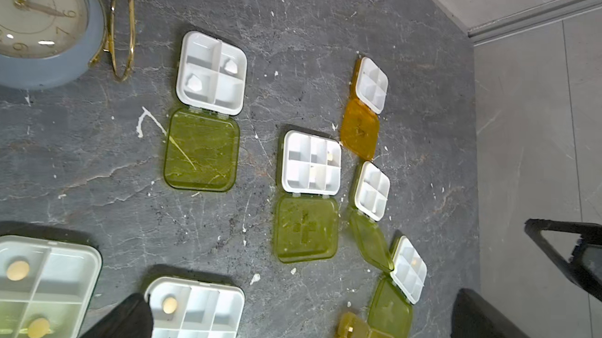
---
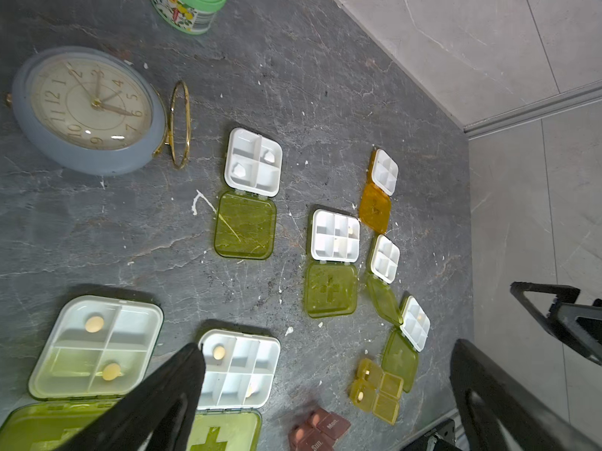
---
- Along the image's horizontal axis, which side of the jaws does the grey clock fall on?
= left
